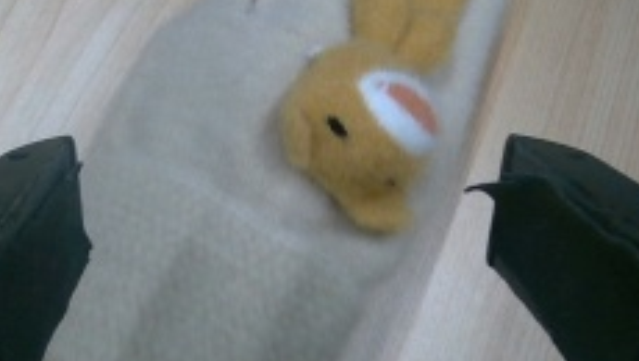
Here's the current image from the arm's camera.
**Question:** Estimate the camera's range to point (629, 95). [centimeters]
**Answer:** Its depth is about 23.2 centimeters.

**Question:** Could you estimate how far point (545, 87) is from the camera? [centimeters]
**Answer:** Approximately 22.4 centimeters.

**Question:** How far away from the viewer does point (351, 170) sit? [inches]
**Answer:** Close to 5.3 inches.

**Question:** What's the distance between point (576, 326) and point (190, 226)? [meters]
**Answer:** I get 0.091 meters.

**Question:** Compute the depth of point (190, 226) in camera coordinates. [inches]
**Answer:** It's roughly 5.8 inches from the lens.

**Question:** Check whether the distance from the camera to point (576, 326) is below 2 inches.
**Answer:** No.

